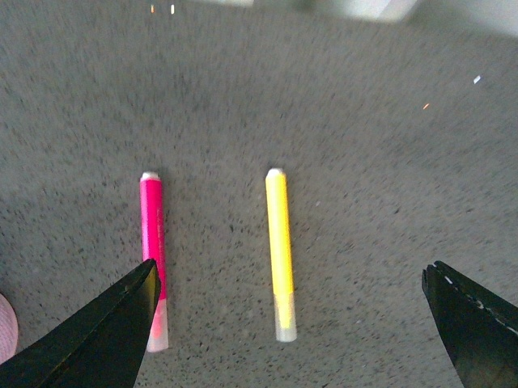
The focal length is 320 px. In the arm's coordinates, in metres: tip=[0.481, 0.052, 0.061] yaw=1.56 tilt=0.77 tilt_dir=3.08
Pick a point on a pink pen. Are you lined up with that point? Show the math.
Pink pen: at (151, 209)
Going straight down, the gripper lands at: (257, 274)
Offset right in the picture ≈ -0.080 m
Offset up in the picture ≈ 0.045 m
Picture right, in the arm's axes = (cos(yaw), sin(yaw)) = (cos(1.56), sin(1.56)) = (0.011, 1.000)
Picture up, in the arm's axes = (-sin(yaw), cos(yaw)) = (-1.000, 0.011)
Move = offset right * picture right + offset up * picture up = -0.080 * (0.011, 1.000) + 0.045 * (-1.000, 0.011) = (-0.046, -0.080) m
Target = tip + move = (0.481, 0.052) + (-0.046, -0.080) = (0.435, -0.028) m
Distance to move = sqrt((-0.046)^2 + (-0.080)^2) = 0.092 m
Lined up (within 0.02 m)? 0.092 >= 0.02, so no
